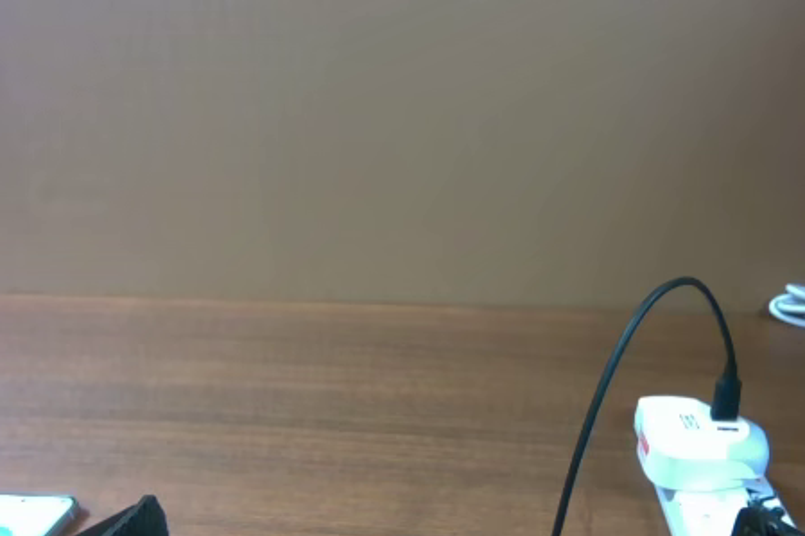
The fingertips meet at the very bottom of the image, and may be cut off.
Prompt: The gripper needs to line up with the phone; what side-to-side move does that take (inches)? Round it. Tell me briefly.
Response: Something like 10 inches left.

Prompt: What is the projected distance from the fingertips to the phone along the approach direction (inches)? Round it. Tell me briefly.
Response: 7 inches.

